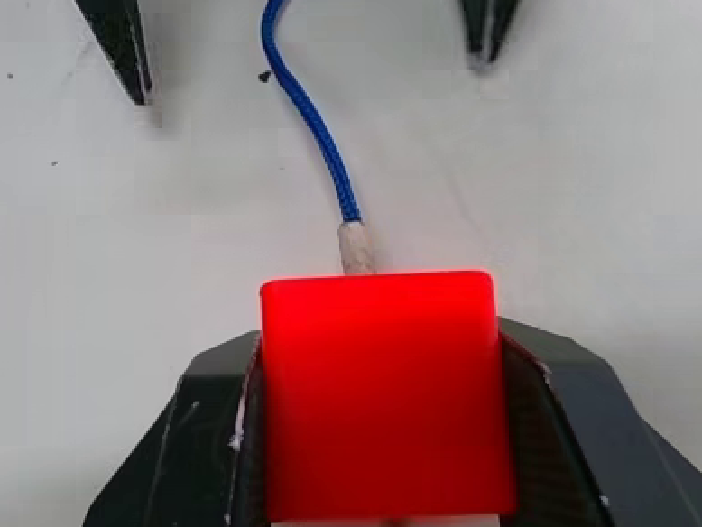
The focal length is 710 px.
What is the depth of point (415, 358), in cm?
8.3
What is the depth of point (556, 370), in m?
0.07
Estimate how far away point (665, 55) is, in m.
0.12
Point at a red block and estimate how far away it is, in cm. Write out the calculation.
Position in the image: (387, 394)
Edges: (384, 272), (391, 517)
Apparent size = √((391 − 384)² + (517 − 272)²) = 245 px
True size ≈ 2.9 cm
Distance from the camera = focal length × true size / apparent size = 710 × 2.9 / 245 = 8.4 cm
